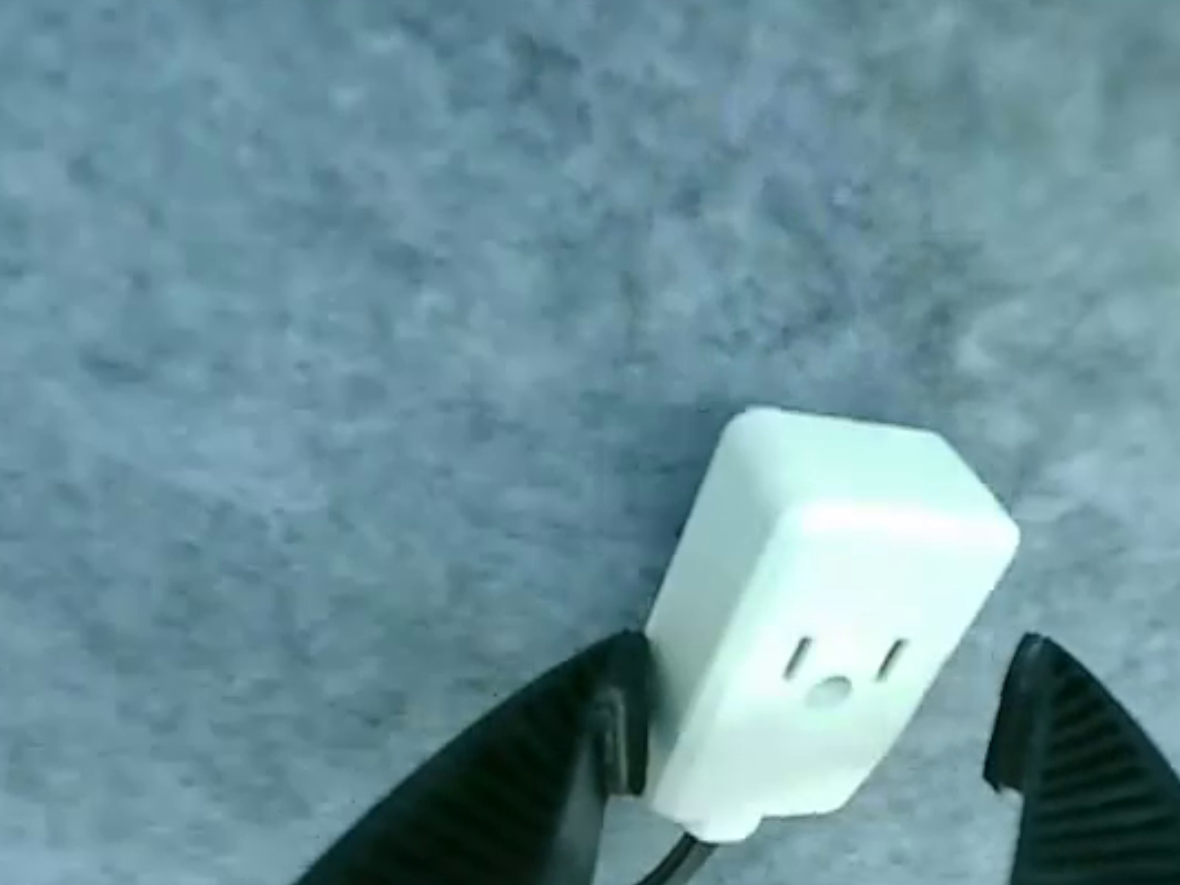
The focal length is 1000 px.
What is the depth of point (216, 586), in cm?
12.5
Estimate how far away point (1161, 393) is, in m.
0.116
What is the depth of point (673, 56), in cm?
9.7
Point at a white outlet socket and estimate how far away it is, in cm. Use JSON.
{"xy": [826, 604], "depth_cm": 10.1}
